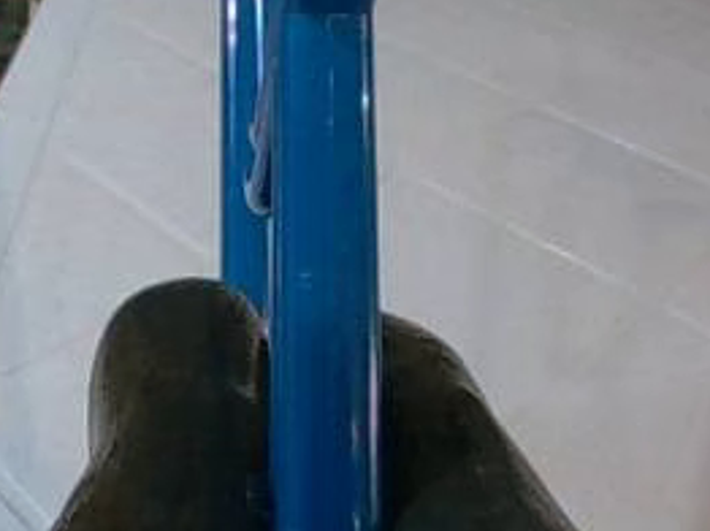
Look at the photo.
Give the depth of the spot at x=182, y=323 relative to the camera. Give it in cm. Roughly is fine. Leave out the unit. 8
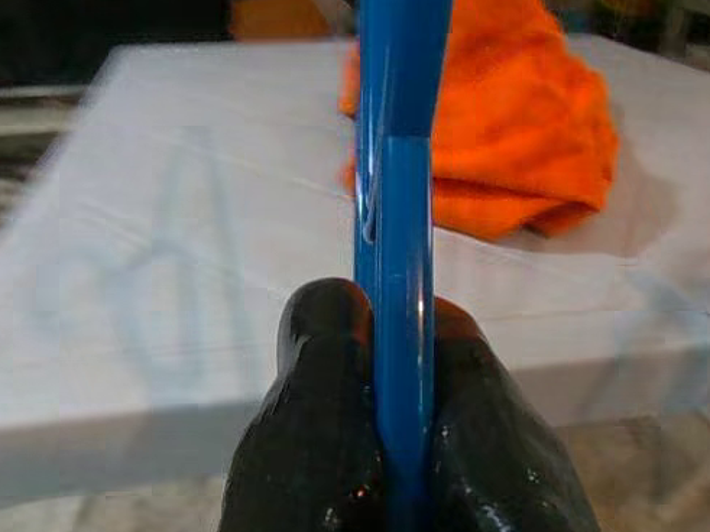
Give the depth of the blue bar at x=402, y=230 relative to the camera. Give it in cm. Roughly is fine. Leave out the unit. 7
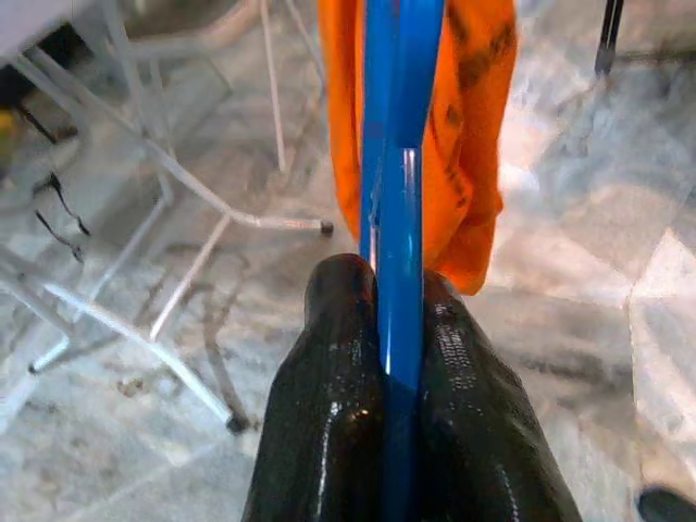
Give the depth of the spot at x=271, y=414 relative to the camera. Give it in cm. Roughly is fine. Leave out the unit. 6
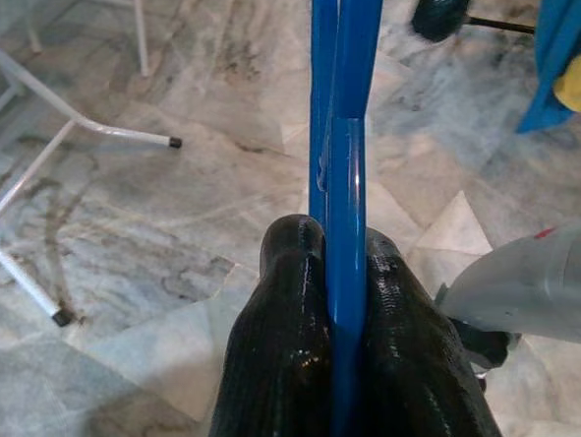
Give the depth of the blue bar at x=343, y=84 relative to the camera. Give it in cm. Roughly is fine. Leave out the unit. 7
